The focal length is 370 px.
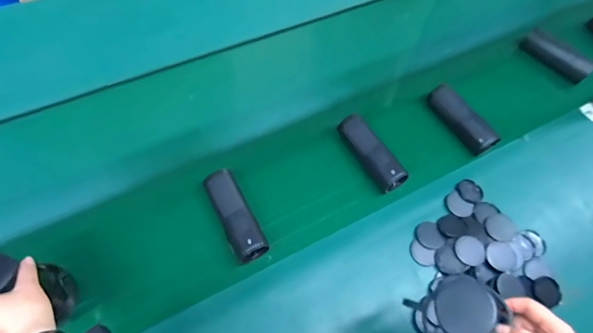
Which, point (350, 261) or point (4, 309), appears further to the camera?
point (350, 261)

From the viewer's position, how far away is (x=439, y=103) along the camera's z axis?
0.791 m

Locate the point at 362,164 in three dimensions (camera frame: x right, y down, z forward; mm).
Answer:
(133, -4, 745)

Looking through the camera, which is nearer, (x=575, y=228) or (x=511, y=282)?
(x=511, y=282)

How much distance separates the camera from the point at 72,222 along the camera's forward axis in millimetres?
583

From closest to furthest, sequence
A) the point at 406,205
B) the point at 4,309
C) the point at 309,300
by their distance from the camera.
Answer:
1. the point at 4,309
2. the point at 309,300
3. the point at 406,205

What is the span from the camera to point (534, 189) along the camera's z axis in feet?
2.369

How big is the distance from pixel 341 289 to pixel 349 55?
119.6 centimetres

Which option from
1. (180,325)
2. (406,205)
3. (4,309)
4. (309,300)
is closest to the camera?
(4,309)

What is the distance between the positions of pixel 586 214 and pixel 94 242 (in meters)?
0.896

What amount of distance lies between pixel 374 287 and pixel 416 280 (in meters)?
0.073

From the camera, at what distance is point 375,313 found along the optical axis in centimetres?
64.3

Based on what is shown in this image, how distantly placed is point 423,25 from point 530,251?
1025mm

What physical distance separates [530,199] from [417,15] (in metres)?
0.932

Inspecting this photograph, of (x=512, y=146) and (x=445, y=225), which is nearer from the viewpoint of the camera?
(x=445, y=225)

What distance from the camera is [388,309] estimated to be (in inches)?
25.26

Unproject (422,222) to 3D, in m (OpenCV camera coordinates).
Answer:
(0.233, 0.104, 0.680)

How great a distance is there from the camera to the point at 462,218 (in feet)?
2.251

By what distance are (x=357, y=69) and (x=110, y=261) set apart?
4.303 ft

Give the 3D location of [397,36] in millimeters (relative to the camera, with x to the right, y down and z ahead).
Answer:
(405, -521, 1474)

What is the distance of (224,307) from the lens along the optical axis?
0.622 m

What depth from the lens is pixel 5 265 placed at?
46.5 cm

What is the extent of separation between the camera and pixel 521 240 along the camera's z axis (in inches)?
26.18
